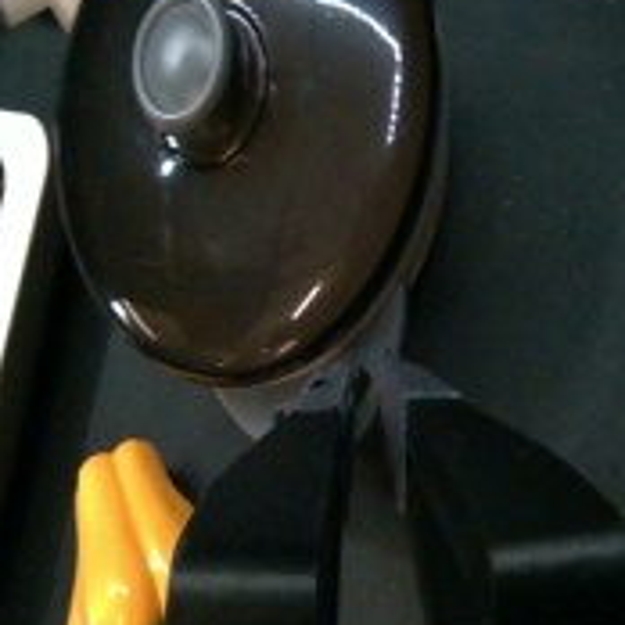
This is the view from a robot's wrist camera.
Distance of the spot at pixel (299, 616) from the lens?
about 70 mm
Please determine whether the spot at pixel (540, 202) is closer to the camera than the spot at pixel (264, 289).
no
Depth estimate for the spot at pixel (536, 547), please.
about 71 mm
